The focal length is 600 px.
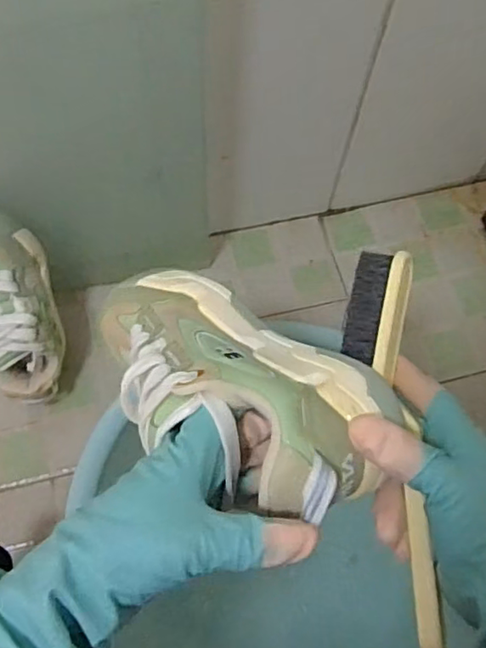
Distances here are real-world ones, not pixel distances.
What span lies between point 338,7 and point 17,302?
0.460 meters

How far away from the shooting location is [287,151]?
30.31 inches

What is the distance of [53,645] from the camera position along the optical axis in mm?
252

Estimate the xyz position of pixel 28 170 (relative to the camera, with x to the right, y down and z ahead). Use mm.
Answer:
(-245, -175, 684)

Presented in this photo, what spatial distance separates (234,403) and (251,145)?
49.0 centimetres

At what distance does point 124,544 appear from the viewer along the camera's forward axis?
271mm

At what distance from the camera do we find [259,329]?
0.407 metres

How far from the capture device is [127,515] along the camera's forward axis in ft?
0.921

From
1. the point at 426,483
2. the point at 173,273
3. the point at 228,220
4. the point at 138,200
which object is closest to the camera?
the point at 426,483

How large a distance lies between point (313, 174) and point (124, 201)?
26.6 cm

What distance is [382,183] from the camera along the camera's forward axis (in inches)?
35.22

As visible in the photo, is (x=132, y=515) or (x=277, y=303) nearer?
(x=132, y=515)

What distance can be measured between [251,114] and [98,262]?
275 mm

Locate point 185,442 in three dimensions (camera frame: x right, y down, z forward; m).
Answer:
(-0.030, 0.061, 0.307)

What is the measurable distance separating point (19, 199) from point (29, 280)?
0.333 ft

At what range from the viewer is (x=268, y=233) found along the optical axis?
896 mm

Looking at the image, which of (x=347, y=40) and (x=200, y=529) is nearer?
(x=200, y=529)

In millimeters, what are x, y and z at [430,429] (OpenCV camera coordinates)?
(112, 63, 359)

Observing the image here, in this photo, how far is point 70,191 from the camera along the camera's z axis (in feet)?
2.365

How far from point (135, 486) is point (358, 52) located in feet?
1.807

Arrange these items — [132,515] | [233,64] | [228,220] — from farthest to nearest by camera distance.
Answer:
[228,220]
[233,64]
[132,515]

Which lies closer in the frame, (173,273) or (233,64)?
(173,273)

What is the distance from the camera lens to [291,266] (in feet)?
2.972
